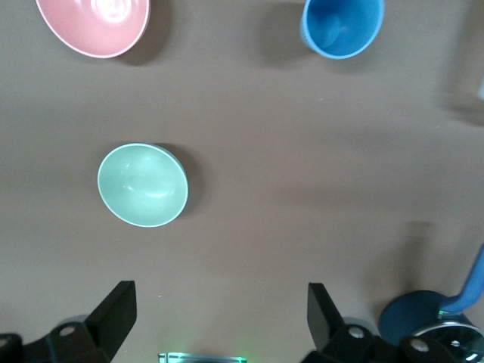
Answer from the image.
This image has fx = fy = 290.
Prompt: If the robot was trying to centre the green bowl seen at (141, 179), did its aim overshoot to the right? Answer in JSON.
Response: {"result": "yes"}

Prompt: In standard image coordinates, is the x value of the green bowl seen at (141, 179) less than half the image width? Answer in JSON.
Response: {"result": "yes"}

